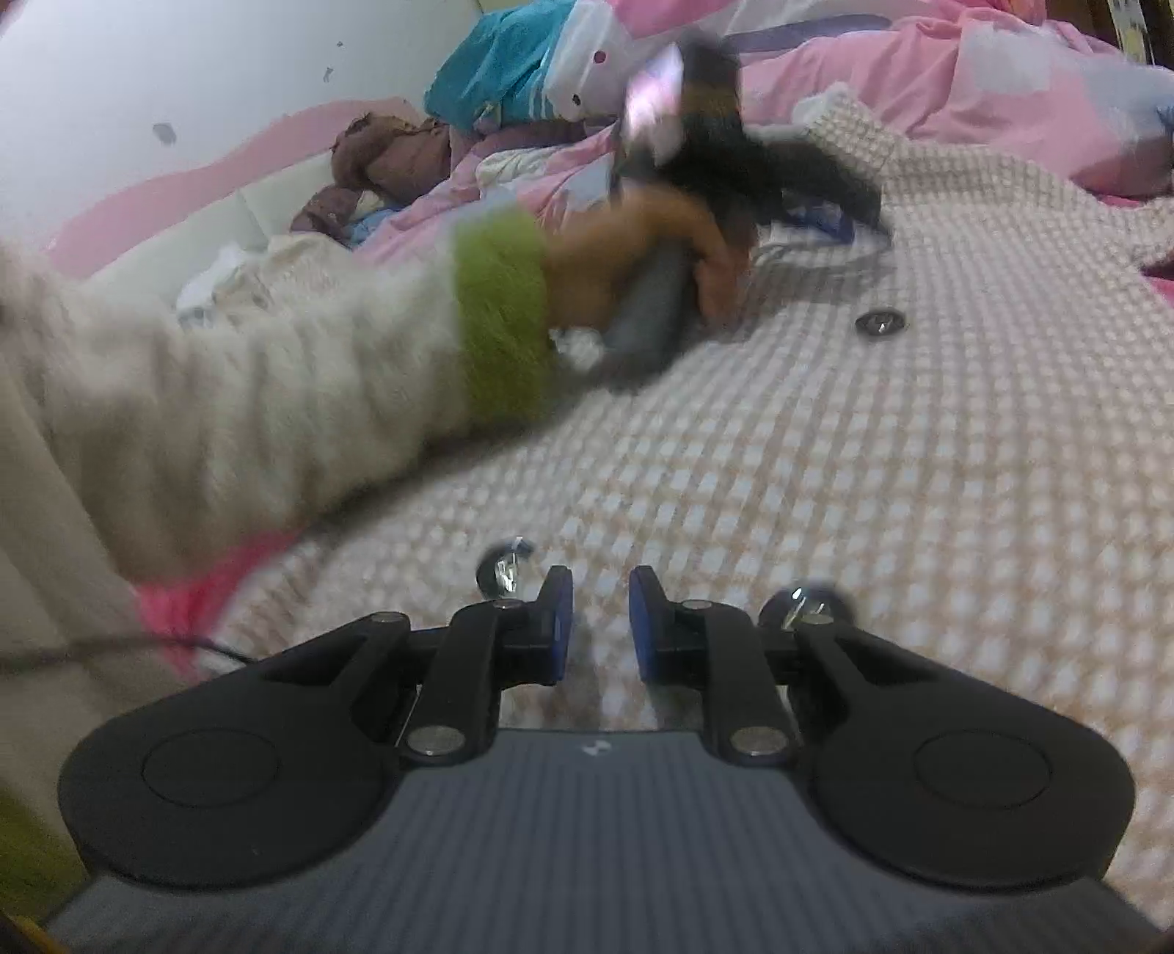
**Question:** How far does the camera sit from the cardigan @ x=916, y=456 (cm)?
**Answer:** about 17.1 centimetres

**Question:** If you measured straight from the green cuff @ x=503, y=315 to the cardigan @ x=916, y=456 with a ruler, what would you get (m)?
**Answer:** about 0.187 metres

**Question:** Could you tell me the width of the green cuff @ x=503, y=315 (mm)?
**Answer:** about 42 millimetres

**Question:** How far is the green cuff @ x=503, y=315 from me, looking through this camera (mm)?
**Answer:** about 249 millimetres

